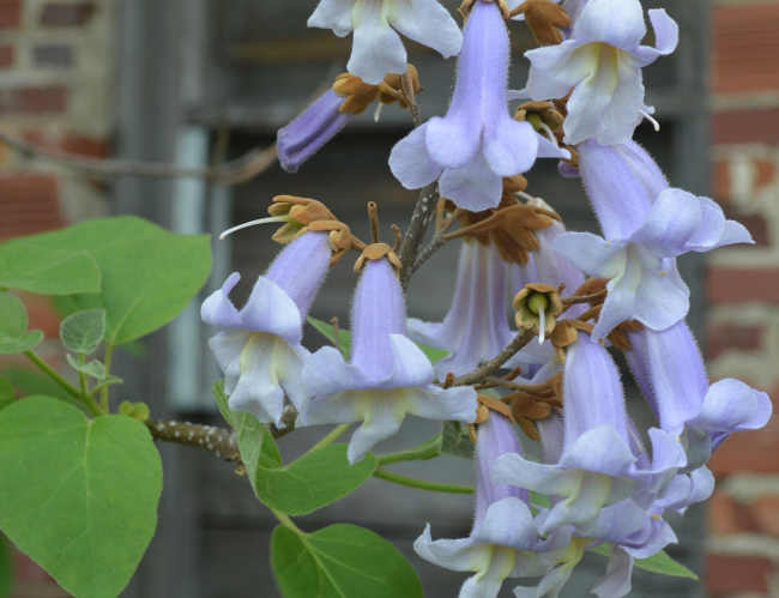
Depth to the thin twig located at <416, 231>, please. Reply in plain English.
Answer: That's 450 millimetres.
Range to the drooping flower located at <379, 370>? Reply in plain English.
Answer: 403 millimetres, roughly.
From this vantage point, how far off is the green leaf located at <139, 273>? Reply in plain English.
Answer: Estimated at 541 millimetres.
Can you measure the thin twig located at <416, 231> to the brown stem located at <495, 361>? Reply in plain English.
Answer: Looks like 44 millimetres.
What is the Euclidean distance between the green leaf located at <139, 273> and the drooping flower located at <379, 370>? Reply in plain English.
Answer: The distance is about 164 millimetres.
What is the distance between the camera and the brown stem located at <495, 361>? Reply in plain English.
Answer: Approximately 440 millimetres.
Judge whether the spot at <567, 477> lies more than 260 millimetres away from the camera.
Answer: yes
